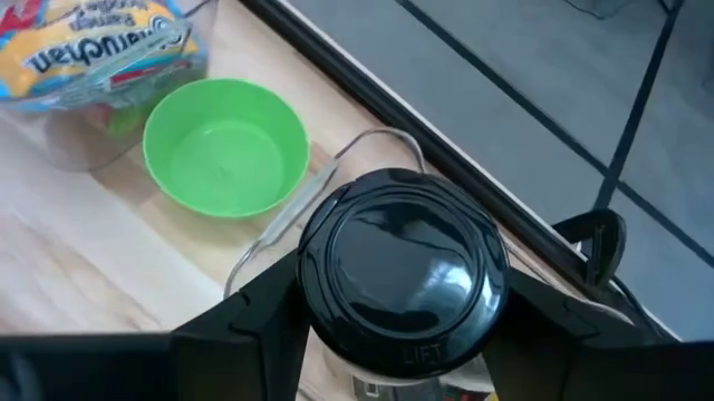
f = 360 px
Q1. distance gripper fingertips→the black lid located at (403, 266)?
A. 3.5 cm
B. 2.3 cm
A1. A. 3.5 cm

